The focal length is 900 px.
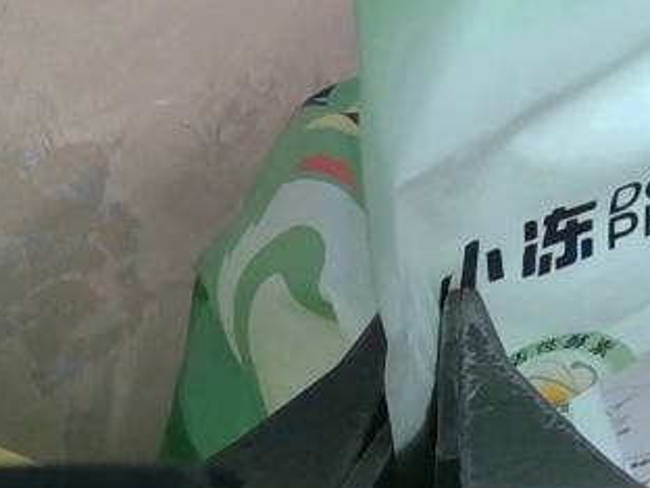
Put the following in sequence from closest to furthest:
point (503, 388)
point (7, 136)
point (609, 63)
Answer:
point (503, 388), point (609, 63), point (7, 136)

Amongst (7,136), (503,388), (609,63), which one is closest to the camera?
(503,388)

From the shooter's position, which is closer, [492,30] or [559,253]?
[492,30]

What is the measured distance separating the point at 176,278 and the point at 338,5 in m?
0.153

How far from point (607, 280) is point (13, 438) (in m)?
0.210

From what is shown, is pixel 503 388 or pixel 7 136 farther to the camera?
pixel 7 136

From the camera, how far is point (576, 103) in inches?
5.19

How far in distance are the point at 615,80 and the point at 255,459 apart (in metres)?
0.085

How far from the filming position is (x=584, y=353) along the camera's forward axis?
0.559 ft

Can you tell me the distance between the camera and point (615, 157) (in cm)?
13.9

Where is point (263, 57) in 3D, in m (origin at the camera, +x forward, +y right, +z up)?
(0.386, -0.025, 0.080)

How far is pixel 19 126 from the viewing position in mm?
338

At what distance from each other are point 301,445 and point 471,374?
25 mm

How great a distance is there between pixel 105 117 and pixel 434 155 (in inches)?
10.00

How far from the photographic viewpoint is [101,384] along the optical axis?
0.317m

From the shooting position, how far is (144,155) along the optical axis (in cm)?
35.2

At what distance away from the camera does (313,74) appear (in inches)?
15.43

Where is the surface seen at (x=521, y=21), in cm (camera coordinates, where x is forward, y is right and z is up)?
(11.4, 2.6, 2.9)

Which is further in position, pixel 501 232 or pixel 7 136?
pixel 7 136

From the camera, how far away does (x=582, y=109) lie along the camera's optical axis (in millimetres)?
133

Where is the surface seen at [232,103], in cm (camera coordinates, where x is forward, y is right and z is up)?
(37.3, -3.6, 5.8)

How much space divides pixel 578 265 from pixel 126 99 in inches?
9.60

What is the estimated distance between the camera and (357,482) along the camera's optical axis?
7.3cm
